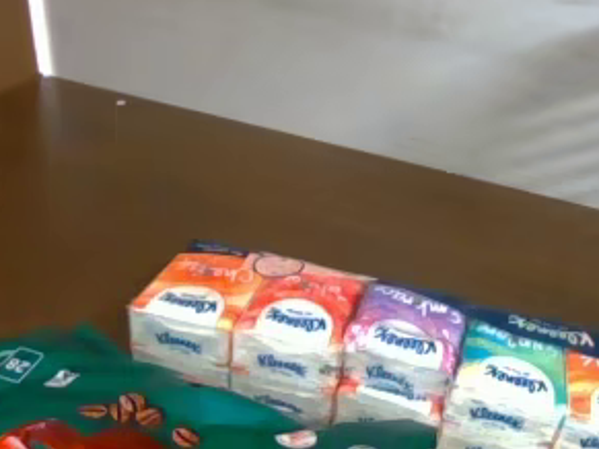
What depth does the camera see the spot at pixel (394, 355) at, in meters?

0.308 m

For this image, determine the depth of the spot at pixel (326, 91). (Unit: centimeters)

64.6 cm

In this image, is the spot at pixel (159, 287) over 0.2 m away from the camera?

yes

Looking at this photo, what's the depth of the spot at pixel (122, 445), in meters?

0.236 m

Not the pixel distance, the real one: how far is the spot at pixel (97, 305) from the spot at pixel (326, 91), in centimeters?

32.5 cm

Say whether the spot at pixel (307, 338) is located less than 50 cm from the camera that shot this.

yes

